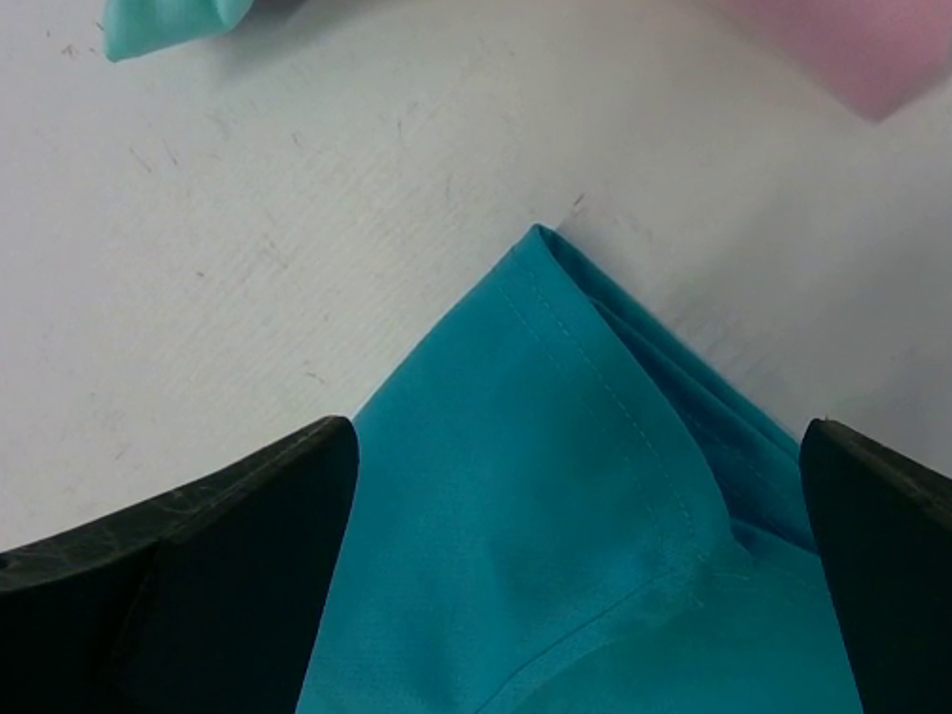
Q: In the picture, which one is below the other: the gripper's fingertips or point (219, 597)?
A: Point (219, 597).
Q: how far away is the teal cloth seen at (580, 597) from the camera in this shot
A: 7.9 inches.
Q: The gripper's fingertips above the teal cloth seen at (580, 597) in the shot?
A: Yes.
